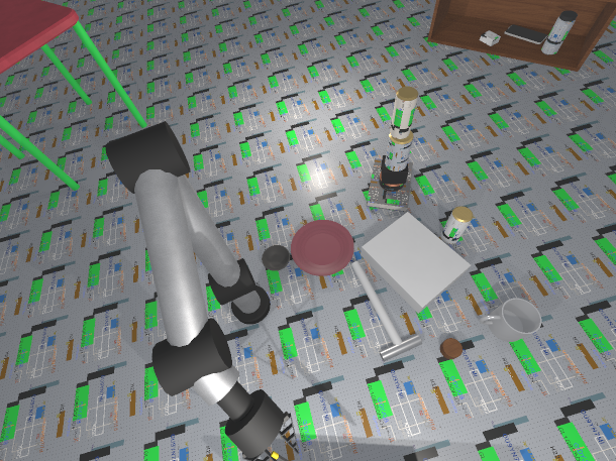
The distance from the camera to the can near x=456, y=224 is 89.8cm.
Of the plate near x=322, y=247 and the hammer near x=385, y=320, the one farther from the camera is the plate.
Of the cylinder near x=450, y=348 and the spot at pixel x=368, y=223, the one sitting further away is the spot at pixel x=368, y=223.
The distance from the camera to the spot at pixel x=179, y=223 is 48.4cm.
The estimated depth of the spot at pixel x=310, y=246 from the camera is 102.8cm.
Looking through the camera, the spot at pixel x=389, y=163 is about 98.2cm away.
